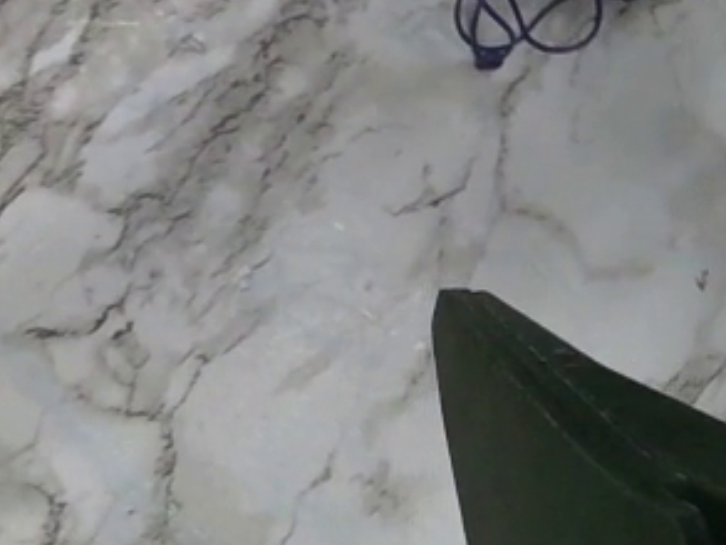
sensor-to-pixel x=325, y=30 distance (mm)	287
shallower of pixel x=53, y=407 and pixel x=479, y=191	pixel x=53, y=407
range to pixel x=273, y=219 (mm)	281
pixel x=586, y=53 distance from lens (mm)	320
pixel x=273, y=219 distance from pixel x=479, y=191 (mm)	67
